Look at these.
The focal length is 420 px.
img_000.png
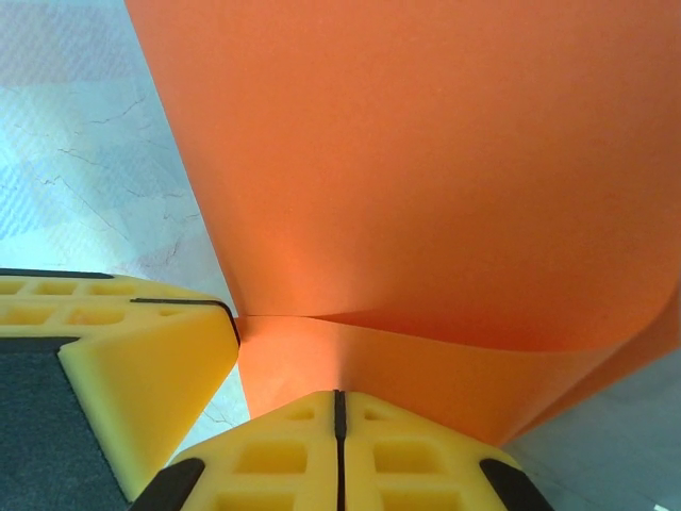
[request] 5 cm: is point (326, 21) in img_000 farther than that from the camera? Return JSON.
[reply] {"answer": true}
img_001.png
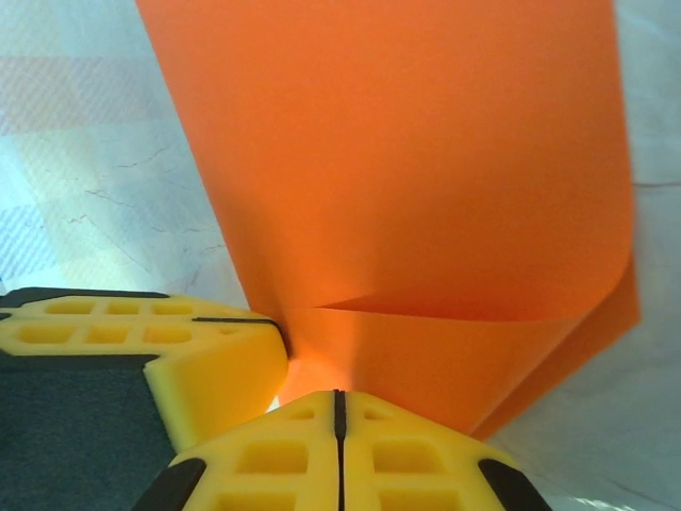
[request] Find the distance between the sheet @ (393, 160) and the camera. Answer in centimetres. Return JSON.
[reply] {"answer_cm": 7.4}
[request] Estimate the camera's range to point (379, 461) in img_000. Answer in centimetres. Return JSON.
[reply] {"answer_cm": 7.0}
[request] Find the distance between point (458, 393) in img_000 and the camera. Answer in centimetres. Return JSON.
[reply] {"answer_cm": 7.3}
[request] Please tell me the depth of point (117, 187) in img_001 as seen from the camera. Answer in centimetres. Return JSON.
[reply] {"answer_cm": 16.2}
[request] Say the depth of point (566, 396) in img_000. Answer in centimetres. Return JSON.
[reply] {"answer_cm": 6.0}
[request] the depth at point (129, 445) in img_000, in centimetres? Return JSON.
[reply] {"answer_cm": 7.8}
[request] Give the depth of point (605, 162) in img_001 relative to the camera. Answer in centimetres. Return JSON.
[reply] {"answer_cm": 5.3}
